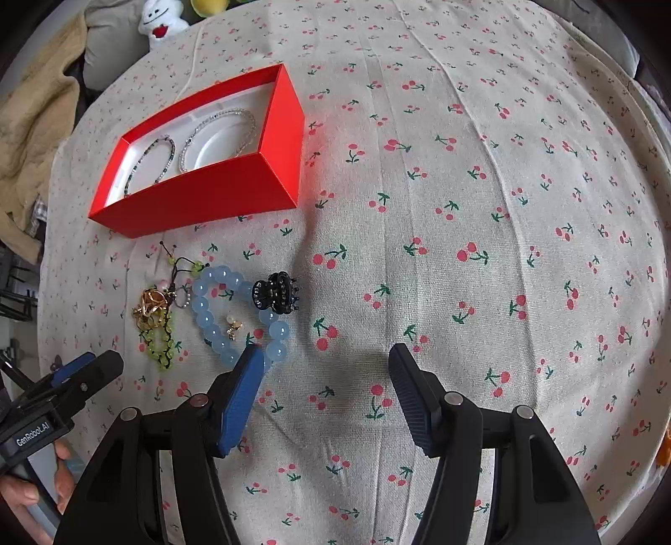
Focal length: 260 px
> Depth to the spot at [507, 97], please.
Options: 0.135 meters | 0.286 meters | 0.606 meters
0.135 meters
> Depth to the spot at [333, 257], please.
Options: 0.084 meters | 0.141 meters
0.141 meters
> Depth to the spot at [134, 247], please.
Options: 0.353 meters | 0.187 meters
0.187 meters
